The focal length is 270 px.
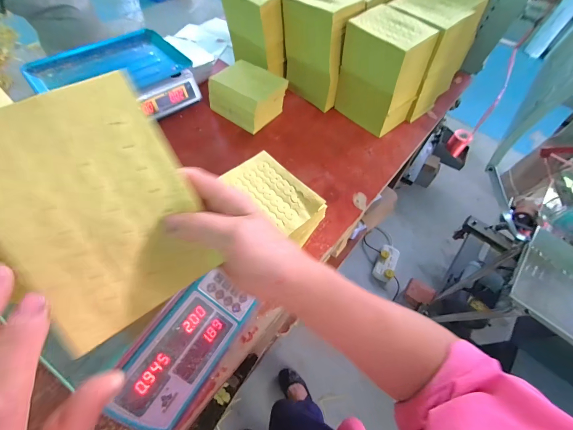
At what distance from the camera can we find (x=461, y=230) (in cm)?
138.9

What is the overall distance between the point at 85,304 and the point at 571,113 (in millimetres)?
1935

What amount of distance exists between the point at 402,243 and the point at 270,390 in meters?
1.00

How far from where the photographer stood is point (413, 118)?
2.361ft

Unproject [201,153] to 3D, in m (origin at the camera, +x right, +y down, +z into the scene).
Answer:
(-0.203, -0.149, 0.635)

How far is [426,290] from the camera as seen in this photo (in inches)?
47.58

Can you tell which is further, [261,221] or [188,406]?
[188,406]

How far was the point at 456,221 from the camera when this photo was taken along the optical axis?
4.904 ft

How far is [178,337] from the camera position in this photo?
37.5cm

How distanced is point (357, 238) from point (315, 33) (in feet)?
2.38

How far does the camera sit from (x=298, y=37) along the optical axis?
2.230 feet

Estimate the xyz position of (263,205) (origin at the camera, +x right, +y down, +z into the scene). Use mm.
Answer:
(-38, -17, 439)

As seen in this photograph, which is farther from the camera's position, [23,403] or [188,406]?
[188,406]

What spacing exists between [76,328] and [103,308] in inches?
0.71

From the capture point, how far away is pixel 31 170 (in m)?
0.17

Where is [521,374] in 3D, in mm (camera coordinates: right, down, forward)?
(826, 557, 948)

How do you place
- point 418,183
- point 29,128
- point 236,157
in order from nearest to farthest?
point 29,128 < point 236,157 < point 418,183

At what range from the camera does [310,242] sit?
0.54m

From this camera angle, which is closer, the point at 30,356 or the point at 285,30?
the point at 30,356

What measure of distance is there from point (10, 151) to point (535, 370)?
4.540 feet

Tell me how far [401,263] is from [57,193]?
1562mm

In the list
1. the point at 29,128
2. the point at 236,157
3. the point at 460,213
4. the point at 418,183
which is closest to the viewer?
the point at 29,128

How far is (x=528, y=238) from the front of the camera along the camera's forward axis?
28.42 inches
